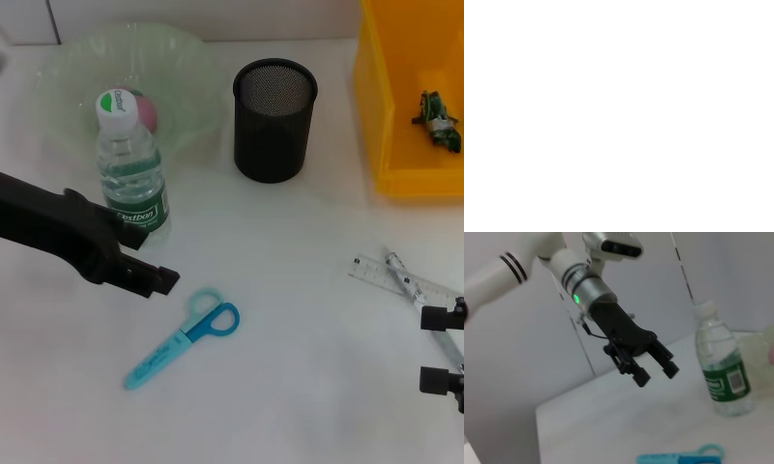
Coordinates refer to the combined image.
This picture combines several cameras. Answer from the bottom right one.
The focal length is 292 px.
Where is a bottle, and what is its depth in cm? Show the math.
Position in the image: (723, 372)
Edge pixels: (704, 303), (737, 416)
Span in pixels = √((737 − 704)² + (416 − 303)²) = 118 px
True span ≈ 17.5 cm
Depth = focal length × true span / span in pixels = 292 × 17.5 / 118 = 43.3 cm
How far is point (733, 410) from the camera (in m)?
0.44
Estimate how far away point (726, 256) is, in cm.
78.3
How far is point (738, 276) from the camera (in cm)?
77.6
